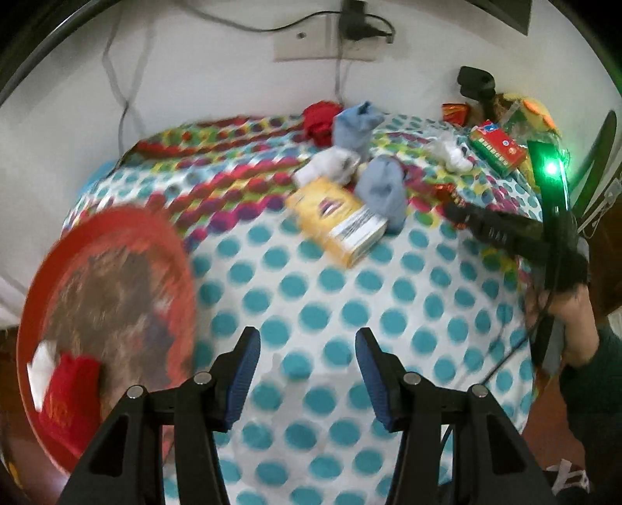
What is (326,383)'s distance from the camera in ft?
0.547

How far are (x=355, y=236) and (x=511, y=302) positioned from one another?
19.9 centimetres

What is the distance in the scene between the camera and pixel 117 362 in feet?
0.539

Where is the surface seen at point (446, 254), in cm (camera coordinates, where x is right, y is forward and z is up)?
(14.8, 22.4, 1.4)

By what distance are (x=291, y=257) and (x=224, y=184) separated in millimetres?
141

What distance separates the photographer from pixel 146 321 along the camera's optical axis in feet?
0.613

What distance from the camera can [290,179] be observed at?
0.275 m

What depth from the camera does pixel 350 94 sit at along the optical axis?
1.118 ft

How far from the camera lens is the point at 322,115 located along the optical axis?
283 millimetres

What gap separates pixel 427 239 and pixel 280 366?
19.4cm

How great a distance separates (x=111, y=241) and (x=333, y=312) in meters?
0.289

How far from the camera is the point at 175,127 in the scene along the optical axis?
297 mm

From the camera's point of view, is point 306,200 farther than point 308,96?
No

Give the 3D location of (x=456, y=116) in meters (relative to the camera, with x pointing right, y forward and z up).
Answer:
(0.340, 0.382, 0.344)

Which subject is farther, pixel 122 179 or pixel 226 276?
pixel 122 179

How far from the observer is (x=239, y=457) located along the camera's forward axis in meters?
0.135

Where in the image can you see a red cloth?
[66,400]

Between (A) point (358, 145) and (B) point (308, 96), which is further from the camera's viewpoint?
(B) point (308, 96)
